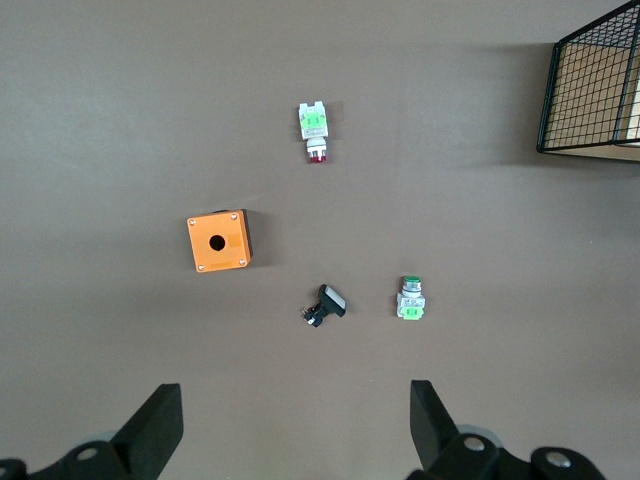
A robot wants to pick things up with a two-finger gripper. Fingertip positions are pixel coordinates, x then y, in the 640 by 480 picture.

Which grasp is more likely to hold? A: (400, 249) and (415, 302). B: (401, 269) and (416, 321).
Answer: B

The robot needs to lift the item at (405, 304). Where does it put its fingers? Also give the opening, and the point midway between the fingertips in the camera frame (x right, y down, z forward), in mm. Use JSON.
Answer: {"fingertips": [[390, 295], [427, 296]], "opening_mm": 59, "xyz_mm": [136, 81, 613]}

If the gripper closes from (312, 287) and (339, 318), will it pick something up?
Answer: Yes

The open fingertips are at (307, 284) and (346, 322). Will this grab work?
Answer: Yes

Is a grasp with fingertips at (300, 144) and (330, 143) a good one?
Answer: Yes

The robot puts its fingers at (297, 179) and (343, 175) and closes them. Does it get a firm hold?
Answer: No

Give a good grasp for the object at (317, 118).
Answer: [[295, 136], [333, 130]]

